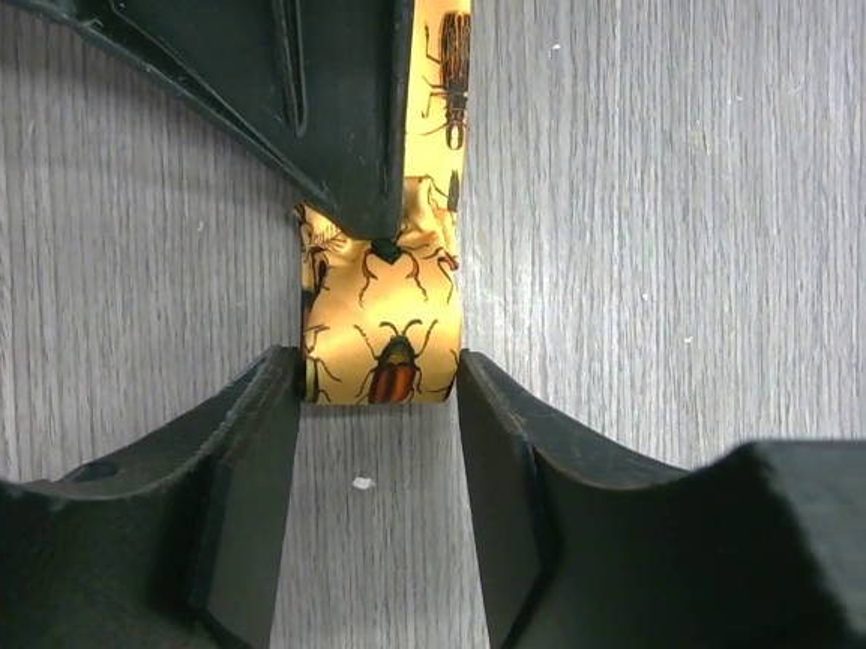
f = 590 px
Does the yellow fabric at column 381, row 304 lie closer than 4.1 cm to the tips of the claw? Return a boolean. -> true
